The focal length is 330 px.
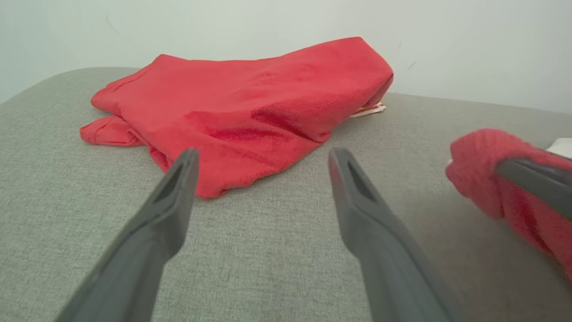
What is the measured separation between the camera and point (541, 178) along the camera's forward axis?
148mm

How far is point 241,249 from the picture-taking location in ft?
0.738

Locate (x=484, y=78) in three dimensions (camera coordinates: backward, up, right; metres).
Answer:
(-0.659, 0.166, 0.395)

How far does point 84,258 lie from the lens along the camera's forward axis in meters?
0.206

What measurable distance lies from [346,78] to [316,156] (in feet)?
0.271

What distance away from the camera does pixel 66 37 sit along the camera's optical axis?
0.623 m

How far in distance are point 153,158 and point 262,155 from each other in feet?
0.321

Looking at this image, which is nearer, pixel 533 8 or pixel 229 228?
pixel 229 228

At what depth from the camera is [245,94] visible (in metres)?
0.313

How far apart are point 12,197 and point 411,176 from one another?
0.339m

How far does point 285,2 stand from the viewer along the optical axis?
1.926 feet

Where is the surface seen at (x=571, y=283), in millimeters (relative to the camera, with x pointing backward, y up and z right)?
(-233, -85, 199)

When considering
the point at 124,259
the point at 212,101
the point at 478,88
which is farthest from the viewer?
the point at 478,88

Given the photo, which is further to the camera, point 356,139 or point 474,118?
point 474,118

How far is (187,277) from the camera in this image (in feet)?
0.674

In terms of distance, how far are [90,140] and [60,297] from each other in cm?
15.9

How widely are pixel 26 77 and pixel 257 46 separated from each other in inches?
21.08

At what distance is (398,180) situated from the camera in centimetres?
29.7

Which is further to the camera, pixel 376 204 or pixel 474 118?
pixel 474 118

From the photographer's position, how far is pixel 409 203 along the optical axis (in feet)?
0.905

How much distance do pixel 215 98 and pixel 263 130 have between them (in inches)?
3.45

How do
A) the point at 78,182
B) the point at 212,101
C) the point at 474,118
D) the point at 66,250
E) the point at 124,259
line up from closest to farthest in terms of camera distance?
1. the point at 124,259
2. the point at 66,250
3. the point at 78,182
4. the point at 212,101
5. the point at 474,118

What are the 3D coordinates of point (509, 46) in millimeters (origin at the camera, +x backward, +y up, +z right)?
(-624, 218, 423)
